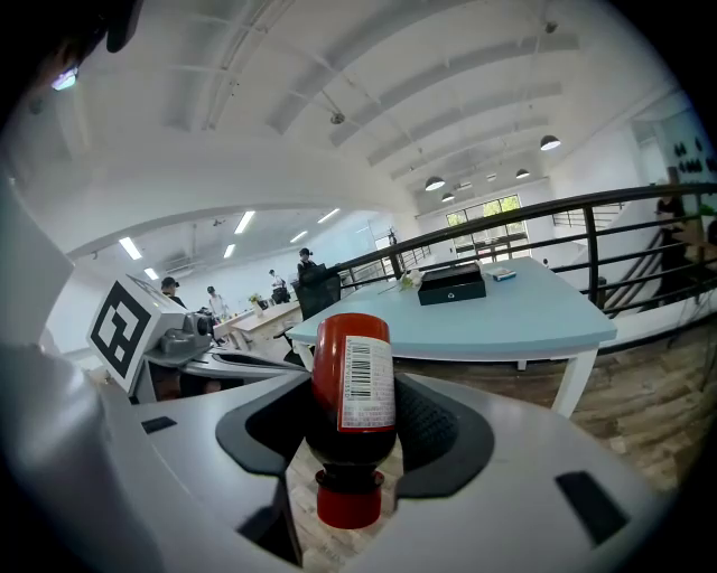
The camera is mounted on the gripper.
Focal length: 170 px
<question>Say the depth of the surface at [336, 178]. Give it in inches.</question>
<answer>132.2 inches</answer>
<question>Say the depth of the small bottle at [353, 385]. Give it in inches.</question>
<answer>3.2 inches</answer>
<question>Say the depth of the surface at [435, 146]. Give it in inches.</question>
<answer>139.0 inches</answer>
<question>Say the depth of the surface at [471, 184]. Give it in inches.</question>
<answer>185.3 inches</answer>
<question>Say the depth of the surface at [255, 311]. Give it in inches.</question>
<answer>77.8 inches</answer>
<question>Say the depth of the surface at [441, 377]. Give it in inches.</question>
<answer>42.9 inches</answer>
